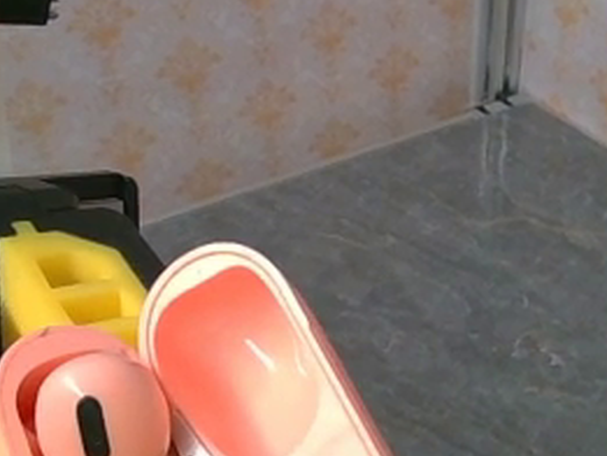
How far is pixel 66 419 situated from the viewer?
0.103m

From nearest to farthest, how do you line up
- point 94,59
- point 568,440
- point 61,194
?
point 61,194 → point 568,440 → point 94,59

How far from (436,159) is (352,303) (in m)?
0.214

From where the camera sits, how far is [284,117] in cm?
88.9

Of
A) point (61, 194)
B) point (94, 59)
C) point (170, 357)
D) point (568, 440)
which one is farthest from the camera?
point (94, 59)

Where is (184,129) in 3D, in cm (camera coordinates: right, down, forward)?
(-11.1, -9.2, 84.2)

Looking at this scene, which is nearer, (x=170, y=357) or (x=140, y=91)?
(x=170, y=357)

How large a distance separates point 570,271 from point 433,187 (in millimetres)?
153

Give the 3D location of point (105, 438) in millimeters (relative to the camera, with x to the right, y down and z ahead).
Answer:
(-22, 24, 103)

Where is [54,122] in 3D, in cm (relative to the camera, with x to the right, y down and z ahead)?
(-21.5, -9.2, 77.7)

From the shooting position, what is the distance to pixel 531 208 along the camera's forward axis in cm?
76.1

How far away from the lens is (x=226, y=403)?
114 mm

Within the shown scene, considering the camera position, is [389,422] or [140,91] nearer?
[389,422]

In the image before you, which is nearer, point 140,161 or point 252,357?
point 252,357

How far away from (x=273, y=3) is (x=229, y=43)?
2.12 inches

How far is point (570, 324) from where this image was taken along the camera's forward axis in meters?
0.643

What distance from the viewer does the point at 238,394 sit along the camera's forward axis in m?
0.115

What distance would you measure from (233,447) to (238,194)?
69.8 cm

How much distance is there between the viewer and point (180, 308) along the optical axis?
0.390 feet

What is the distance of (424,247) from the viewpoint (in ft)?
2.378

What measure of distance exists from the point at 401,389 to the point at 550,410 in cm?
9.5

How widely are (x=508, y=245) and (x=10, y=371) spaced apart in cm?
64.1

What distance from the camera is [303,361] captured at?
0.112 m
